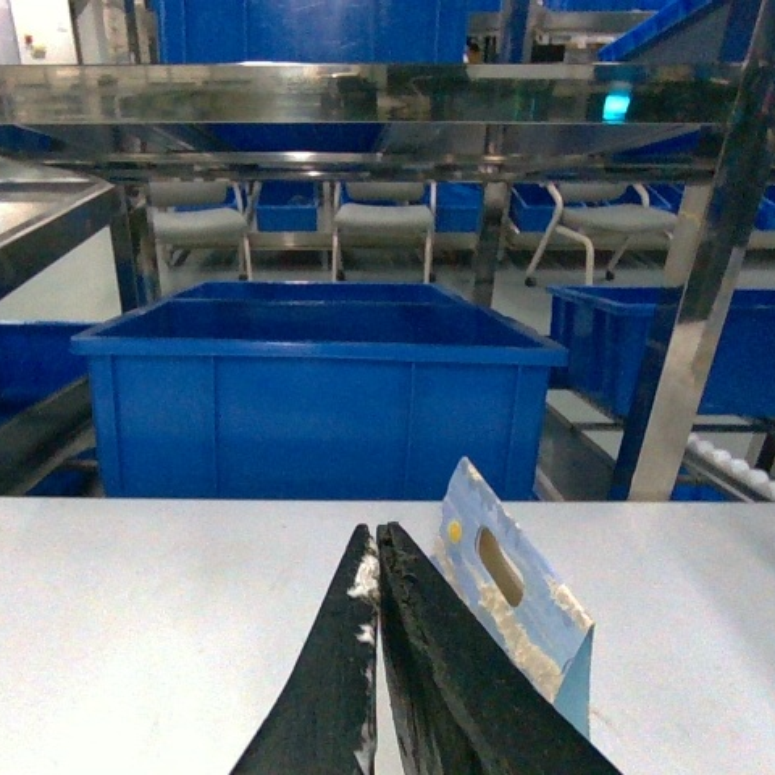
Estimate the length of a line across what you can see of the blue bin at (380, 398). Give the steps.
Physical span ~ 43.6 cm
Endpoints: (93, 396), (542, 400)
Apparent span = sqrt((542 - 93)**2 + (400 - 396)**2) = 449 px
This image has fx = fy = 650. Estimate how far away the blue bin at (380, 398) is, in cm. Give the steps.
Depth = focal length * physical span / apparent span = 650 * 43.6 / 449 = 63.1 cm
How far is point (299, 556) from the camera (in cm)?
52.4
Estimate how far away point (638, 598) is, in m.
0.482
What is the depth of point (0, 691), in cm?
40.7
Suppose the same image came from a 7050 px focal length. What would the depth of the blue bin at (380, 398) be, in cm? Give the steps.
Depth = focal length * physical span / apparent span = 7050 * 43.6 / 449 = 684.6 cm
